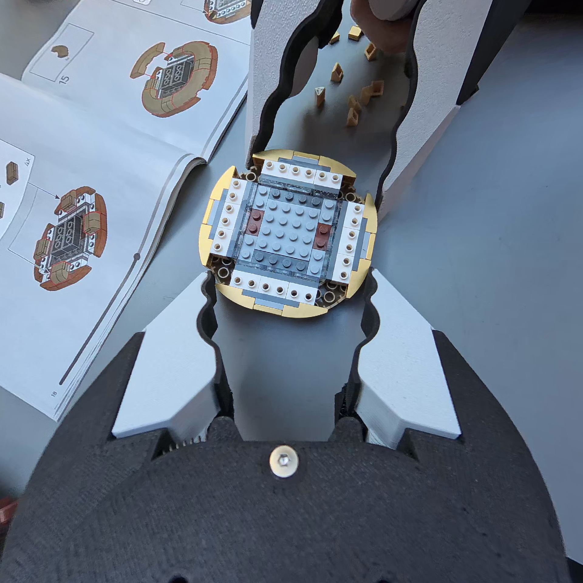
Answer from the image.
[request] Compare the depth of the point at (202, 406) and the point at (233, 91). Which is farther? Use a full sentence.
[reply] Of the point at (202, 406) and the point at (233, 91), the one sitting further away is the point at (233, 91).
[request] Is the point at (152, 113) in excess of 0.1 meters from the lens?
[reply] yes
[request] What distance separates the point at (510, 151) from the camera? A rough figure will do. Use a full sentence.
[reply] In camera coordinates, the point at (510, 151) has a depth of 0.16 meters.
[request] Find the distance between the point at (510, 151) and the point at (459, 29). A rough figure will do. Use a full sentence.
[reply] The distance separating the point at (510, 151) and the point at (459, 29) is roughly 0.10 meters.
